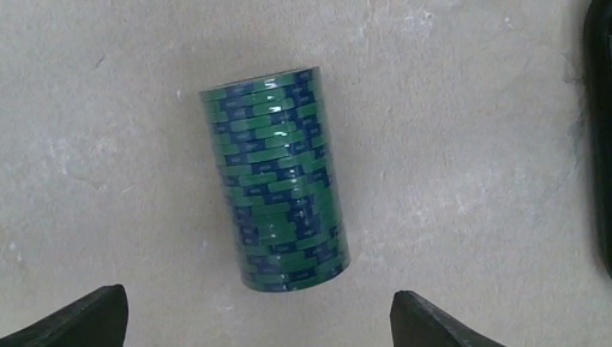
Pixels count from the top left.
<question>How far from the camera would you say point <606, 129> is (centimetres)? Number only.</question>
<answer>19.4</answer>
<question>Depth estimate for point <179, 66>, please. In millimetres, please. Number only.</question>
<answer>186</answer>
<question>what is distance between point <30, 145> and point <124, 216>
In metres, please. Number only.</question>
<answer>0.042</answer>
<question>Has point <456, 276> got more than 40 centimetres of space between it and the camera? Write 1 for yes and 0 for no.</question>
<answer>0</answer>
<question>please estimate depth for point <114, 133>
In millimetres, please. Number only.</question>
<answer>189</answer>
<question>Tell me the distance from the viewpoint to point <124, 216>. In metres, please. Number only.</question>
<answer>0.195</answer>
